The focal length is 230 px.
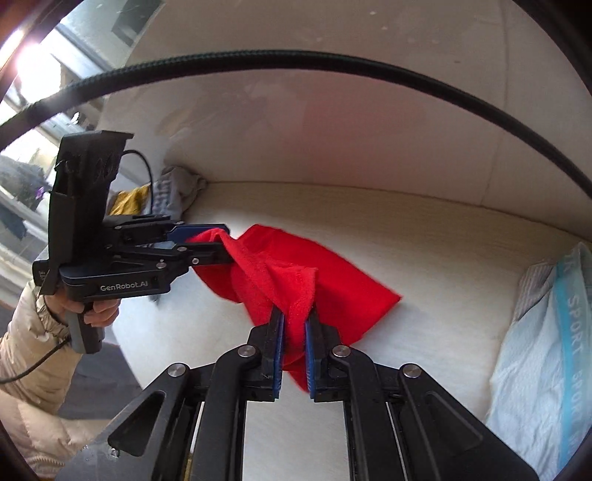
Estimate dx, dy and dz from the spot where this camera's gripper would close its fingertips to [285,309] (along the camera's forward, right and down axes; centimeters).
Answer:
(-1.9, -0.6, -0.7)

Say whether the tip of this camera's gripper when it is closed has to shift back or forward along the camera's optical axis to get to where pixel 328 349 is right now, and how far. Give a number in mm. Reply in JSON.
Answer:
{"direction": "back", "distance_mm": 48}

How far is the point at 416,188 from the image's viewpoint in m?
0.176

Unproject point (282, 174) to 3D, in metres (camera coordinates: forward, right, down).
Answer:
(0.250, -0.013, -0.088)

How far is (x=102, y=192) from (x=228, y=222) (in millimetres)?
167

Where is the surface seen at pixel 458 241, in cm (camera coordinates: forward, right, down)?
(13.7, 12.1, -0.7)

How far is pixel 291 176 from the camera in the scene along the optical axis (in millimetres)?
247

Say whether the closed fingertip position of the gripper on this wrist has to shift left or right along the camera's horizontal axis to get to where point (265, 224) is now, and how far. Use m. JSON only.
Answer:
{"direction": "left", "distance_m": 0.033}

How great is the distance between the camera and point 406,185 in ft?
0.586

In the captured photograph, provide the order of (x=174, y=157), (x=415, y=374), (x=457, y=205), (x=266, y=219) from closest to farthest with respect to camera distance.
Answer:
(x=415, y=374)
(x=457, y=205)
(x=266, y=219)
(x=174, y=157)

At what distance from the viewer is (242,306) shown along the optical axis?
0.705 ft

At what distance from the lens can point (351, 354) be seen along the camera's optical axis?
0.247 feet

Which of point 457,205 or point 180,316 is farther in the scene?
point 180,316

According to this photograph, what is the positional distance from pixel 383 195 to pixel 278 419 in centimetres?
21.6

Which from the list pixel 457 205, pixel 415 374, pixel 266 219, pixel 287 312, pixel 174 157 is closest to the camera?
pixel 415 374

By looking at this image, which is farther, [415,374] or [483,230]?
[483,230]

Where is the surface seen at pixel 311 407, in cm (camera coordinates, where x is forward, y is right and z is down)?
(14.8, 1.3, 12.3)

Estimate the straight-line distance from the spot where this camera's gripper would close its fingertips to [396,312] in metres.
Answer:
0.074

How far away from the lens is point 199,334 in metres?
0.235

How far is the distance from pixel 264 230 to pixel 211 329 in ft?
0.402

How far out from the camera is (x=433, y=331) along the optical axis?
127mm

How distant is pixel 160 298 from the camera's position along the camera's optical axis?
30.9cm

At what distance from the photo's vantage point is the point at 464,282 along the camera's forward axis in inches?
4.96

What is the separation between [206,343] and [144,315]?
0.190 meters

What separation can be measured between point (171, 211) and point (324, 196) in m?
0.242

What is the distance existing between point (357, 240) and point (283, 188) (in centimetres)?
11.5

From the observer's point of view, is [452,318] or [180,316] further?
[180,316]
